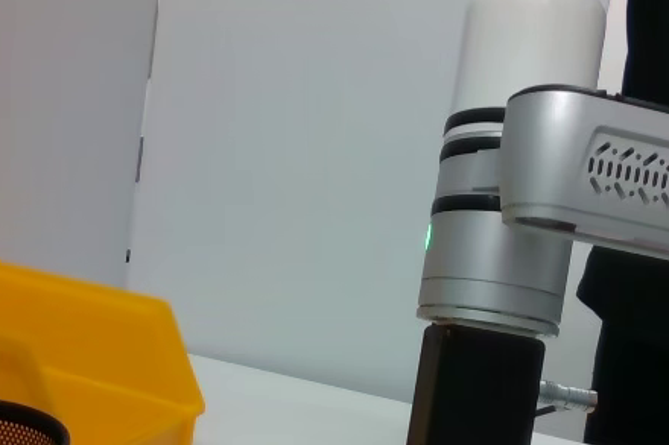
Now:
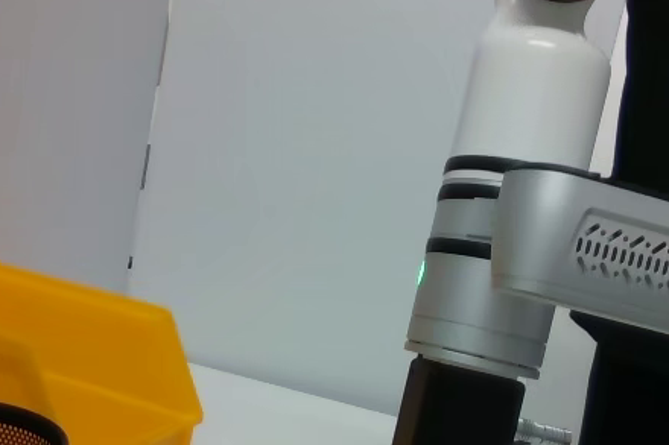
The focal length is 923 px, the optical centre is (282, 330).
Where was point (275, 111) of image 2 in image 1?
[268, 99]
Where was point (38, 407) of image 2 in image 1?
[39, 404]
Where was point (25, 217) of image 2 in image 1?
[20, 215]
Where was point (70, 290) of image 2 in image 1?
[68, 286]
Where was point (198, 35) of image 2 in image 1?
[187, 25]
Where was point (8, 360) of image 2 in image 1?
[7, 358]
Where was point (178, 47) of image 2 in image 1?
[168, 38]
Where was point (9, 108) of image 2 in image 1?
[0, 105]
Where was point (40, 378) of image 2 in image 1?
[40, 375]
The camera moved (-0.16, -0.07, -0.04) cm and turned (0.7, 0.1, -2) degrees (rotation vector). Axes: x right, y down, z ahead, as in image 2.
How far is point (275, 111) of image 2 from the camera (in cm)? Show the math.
Match in image 1: (268, 99)
Lens distortion: small
With the camera's turn undone = (268, 99) rotated by (-0.7, -0.1, 2) degrees = (274, 111)
Shift in x = 274 - 275 = -1 px, too small to triangulate
Depth by eye ≈ 85.0 cm
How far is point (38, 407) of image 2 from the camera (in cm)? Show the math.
Match in image 1: (39, 404)
Lens distortion: small
With the camera's turn undone = (39, 404) rotated by (-0.7, -0.1, 2) degrees = (34, 407)
Shift in x = 34 - 38 = -4 px, too small to triangulate
Depth by eye ≈ 44.3 cm
